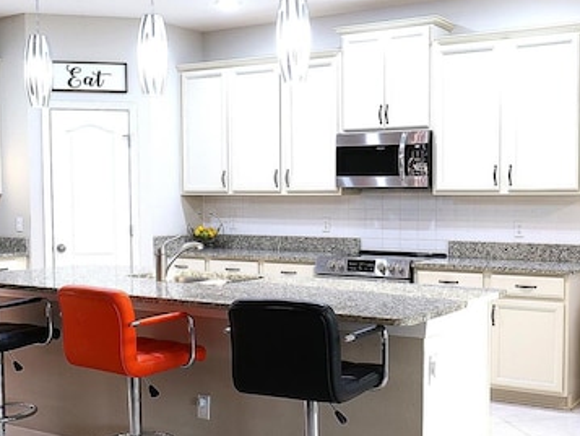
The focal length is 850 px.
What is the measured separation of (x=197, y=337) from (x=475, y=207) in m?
3.04

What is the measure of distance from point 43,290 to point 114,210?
295 centimetres

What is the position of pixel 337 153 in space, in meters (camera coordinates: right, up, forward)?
(0.35, 0.48, 6.46)

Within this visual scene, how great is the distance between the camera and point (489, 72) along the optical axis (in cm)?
588

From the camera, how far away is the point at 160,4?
6415mm

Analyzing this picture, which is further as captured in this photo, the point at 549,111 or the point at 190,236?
the point at 190,236

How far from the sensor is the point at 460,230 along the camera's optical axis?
6378 millimetres

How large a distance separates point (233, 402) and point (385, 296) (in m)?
0.86

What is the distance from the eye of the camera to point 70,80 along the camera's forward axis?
22.1 ft

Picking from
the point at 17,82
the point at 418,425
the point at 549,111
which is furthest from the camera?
the point at 17,82

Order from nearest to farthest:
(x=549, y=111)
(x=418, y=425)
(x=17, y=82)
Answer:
(x=418, y=425) → (x=549, y=111) → (x=17, y=82)

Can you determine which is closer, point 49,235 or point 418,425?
point 418,425

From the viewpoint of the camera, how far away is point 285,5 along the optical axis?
348 centimetres

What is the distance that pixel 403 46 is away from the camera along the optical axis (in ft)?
20.1

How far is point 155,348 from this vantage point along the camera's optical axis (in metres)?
3.60

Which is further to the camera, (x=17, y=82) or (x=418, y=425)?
(x=17, y=82)

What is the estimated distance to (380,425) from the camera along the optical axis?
137 inches

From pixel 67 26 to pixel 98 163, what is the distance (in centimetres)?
111

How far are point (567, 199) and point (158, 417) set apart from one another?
3338mm

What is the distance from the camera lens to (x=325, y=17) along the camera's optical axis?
274 inches

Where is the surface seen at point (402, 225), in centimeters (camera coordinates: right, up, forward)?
(86, -6, 662)

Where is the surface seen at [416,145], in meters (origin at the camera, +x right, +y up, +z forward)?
(0.89, 0.51, 6.10)

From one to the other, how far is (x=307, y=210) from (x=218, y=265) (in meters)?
0.89
